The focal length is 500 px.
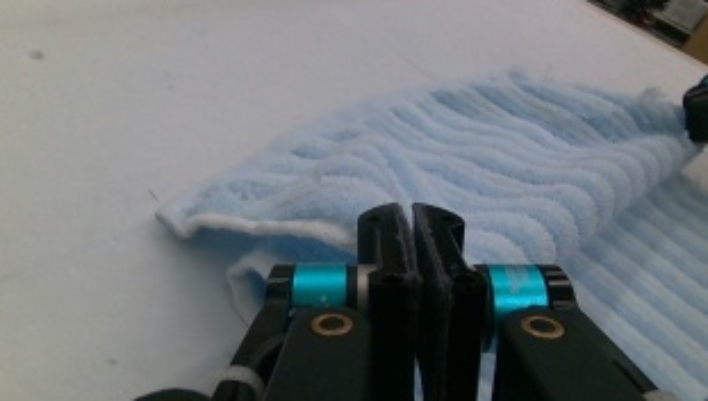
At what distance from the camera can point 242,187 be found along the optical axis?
181 millimetres

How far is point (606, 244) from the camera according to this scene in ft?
0.74

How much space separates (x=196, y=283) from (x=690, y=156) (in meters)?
0.25

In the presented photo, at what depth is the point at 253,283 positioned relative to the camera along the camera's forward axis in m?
0.16

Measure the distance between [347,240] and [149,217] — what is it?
0.250 ft

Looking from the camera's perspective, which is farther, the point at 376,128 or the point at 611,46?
the point at 611,46

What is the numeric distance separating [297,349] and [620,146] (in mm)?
231

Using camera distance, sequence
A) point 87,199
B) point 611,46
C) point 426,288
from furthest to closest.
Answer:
point 611,46 > point 87,199 > point 426,288

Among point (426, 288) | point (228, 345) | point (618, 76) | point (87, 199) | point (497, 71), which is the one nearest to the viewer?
point (426, 288)

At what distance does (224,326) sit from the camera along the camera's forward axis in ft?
0.48

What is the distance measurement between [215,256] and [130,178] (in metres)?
0.05

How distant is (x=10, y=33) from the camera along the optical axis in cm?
22.9

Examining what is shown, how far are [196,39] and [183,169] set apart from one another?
4.20 inches

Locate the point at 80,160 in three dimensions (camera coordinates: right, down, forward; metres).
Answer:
(-0.100, -0.015, 0.183)

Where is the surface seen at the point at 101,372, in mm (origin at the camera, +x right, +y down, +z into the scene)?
(-67, 46, 129)

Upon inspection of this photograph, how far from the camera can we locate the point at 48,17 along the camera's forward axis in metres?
0.25

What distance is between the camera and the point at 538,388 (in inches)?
2.34

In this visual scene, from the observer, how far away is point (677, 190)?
0.927 ft

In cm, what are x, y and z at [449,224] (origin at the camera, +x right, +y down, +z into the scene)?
(1.9, 0.5, 9.9)

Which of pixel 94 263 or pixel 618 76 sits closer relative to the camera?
pixel 94 263

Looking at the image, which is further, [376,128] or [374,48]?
[374,48]

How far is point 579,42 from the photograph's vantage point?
43.9 centimetres

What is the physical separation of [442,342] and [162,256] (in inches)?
4.41
